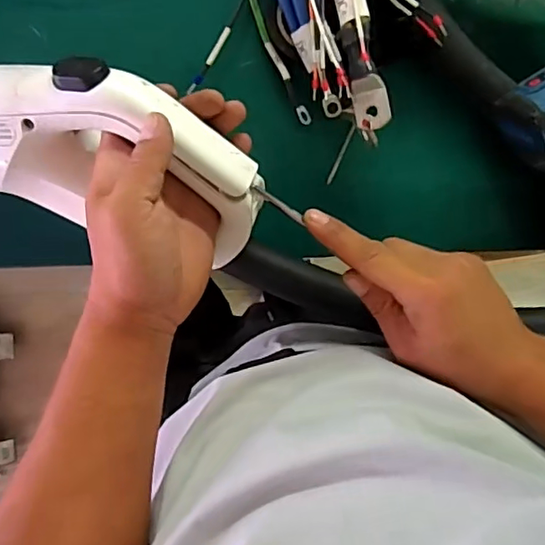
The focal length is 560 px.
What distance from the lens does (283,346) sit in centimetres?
42.7

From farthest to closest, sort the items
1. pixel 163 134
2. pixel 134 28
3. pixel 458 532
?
pixel 134 28, pixel 163 134, pixel 458 532

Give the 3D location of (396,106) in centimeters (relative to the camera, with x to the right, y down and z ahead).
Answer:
(9.4, -12.8, 42.7)

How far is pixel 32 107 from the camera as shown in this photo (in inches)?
12.21

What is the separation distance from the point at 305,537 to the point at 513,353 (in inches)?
6.21

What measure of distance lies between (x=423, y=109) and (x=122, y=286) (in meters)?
0.270

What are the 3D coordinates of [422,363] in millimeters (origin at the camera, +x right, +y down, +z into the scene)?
(86, 52, 333)

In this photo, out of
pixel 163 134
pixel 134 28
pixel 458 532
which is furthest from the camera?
pixel 134 28

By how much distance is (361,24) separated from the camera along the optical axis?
1.207 ft

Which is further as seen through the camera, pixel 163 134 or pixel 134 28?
pixel 134 28

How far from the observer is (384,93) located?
1.249 ft

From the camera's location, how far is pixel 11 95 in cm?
31.1

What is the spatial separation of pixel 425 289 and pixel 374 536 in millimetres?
129

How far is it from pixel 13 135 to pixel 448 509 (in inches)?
11.82

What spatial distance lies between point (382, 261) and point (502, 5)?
261 millimetres

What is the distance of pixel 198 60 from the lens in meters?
0.415

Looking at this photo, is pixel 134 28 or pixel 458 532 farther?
pixel 134 28

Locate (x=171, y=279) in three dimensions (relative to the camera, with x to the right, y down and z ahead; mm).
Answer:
(-56, 3, 305)

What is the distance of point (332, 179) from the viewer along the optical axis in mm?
449

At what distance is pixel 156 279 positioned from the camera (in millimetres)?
294

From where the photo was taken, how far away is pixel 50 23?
1.345 feet

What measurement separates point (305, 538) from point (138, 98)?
0.235m
